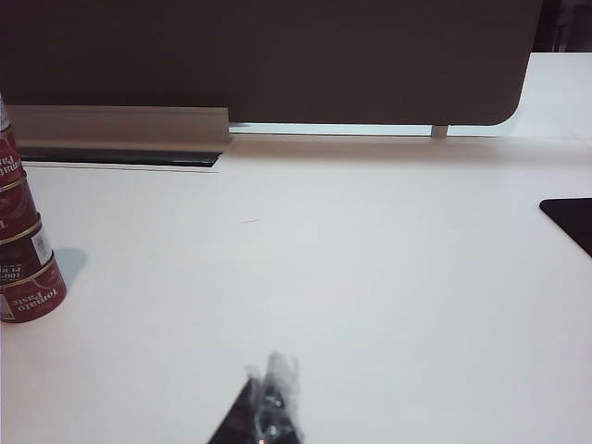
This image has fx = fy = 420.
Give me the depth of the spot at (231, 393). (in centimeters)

26.5 centimeters

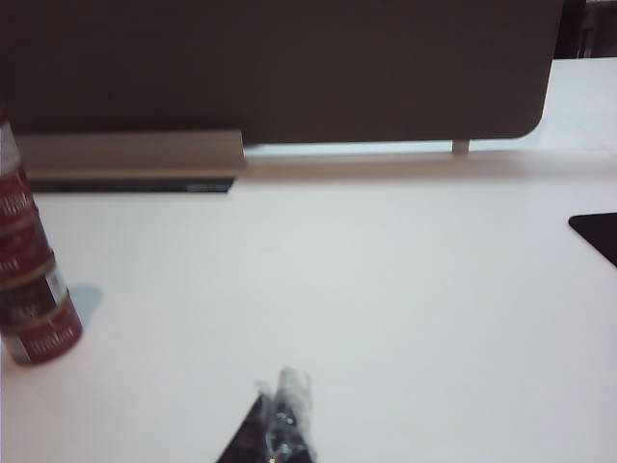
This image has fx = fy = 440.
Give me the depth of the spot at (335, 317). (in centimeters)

35.3 centimeters

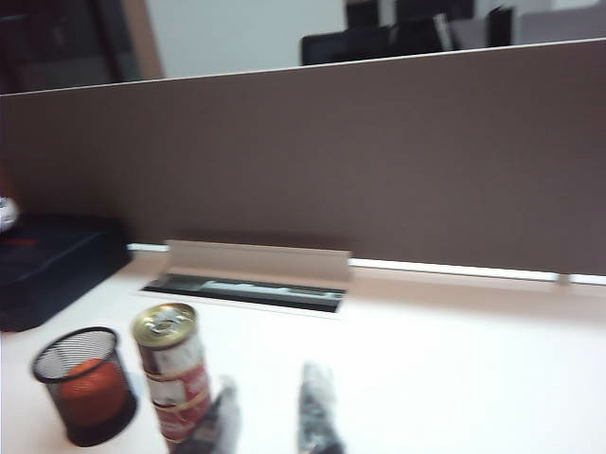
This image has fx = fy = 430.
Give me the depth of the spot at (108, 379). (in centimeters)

47.4 centimeters

